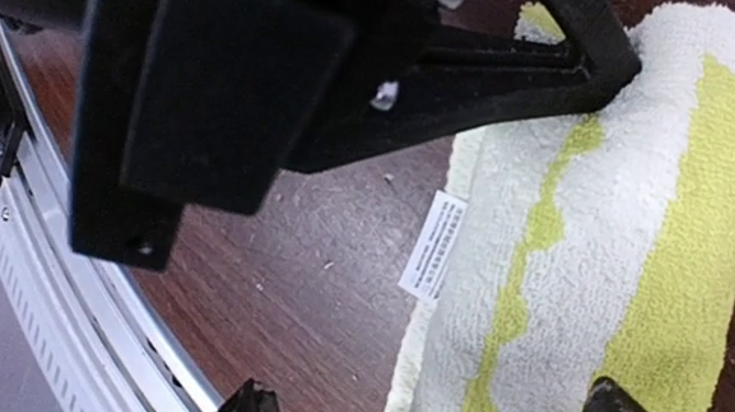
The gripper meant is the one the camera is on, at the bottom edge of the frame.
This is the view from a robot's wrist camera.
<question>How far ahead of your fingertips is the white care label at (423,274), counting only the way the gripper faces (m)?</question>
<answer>0.063</answer>
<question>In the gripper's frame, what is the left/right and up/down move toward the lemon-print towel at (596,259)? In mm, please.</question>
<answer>right by 34 / up by 25</answer>
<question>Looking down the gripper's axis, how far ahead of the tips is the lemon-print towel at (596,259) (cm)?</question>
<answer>1.7</answer>
